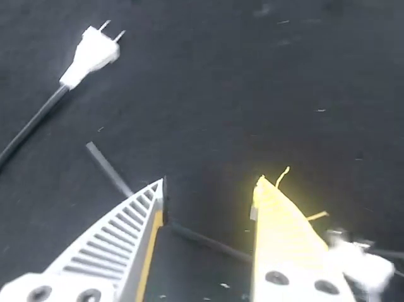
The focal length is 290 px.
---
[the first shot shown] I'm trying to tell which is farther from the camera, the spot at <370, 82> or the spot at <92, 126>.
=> The spot at <370, 82> lies farther out.
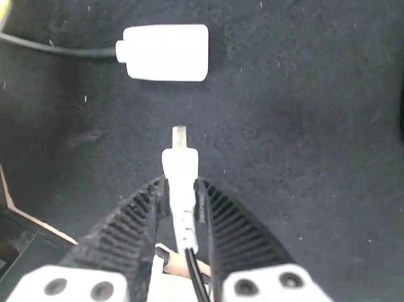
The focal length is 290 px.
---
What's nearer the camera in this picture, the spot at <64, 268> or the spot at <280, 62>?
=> The spot at <64, 268>, by the look of it.
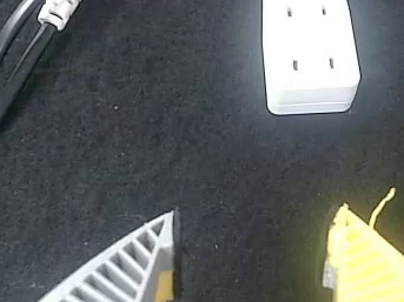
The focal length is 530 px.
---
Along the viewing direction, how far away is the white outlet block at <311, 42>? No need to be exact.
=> Roughly 7 inches from the viewpoint.
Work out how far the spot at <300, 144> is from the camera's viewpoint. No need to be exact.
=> Around 7 inches.
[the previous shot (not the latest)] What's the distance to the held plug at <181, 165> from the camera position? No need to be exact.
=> The camera is 5 inches from the held plug at <181, 165>.
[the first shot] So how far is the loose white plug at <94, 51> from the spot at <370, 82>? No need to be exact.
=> Just about 9 inches.
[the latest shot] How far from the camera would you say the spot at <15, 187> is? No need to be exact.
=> Depth: 7 inches.
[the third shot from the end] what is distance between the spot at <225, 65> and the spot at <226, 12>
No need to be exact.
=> Straight line: 2 inches.
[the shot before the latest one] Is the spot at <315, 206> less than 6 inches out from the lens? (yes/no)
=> no
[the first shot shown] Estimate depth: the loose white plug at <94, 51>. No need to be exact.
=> 8 inches, roughly.
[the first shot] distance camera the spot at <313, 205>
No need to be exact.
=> Somewhere near 8 inches.
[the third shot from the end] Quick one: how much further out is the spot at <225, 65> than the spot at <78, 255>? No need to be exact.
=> 5 inches, approximately.
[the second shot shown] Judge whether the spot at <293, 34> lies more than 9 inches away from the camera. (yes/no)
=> no
